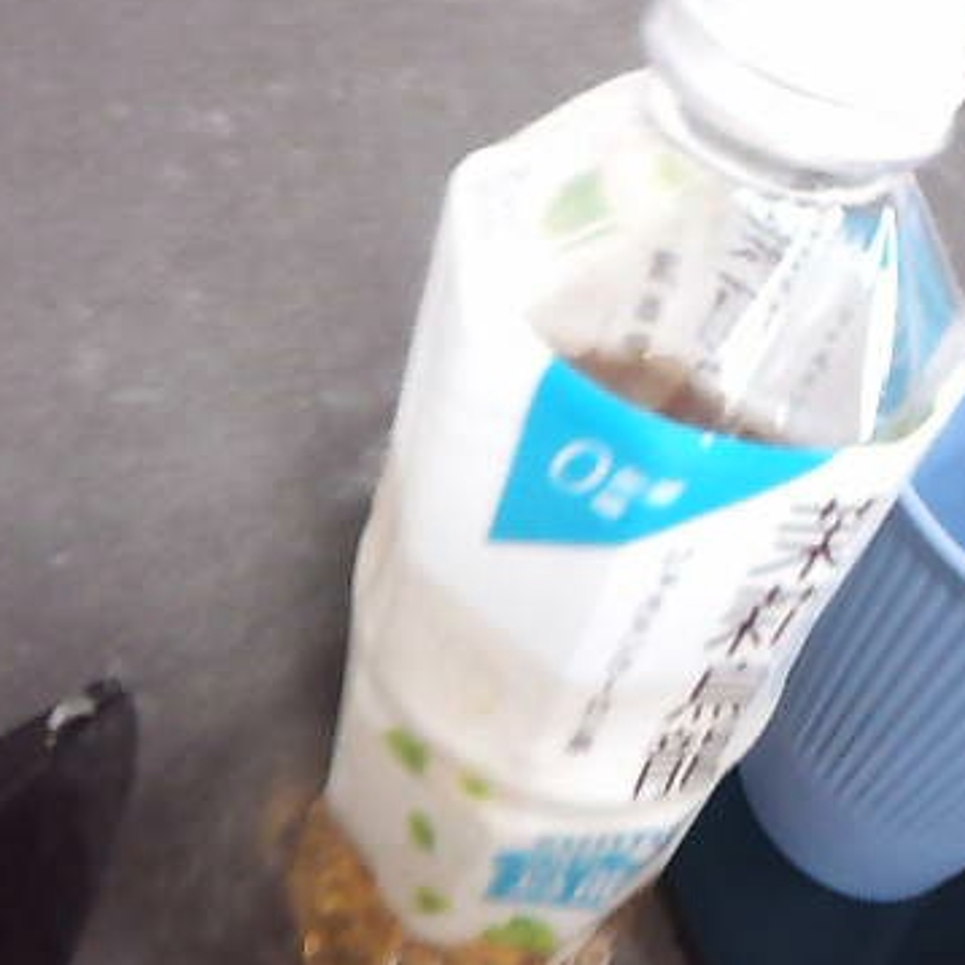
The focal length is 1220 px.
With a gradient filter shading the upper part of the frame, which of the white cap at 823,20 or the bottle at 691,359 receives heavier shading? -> the white cap
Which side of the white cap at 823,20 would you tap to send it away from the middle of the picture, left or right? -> left
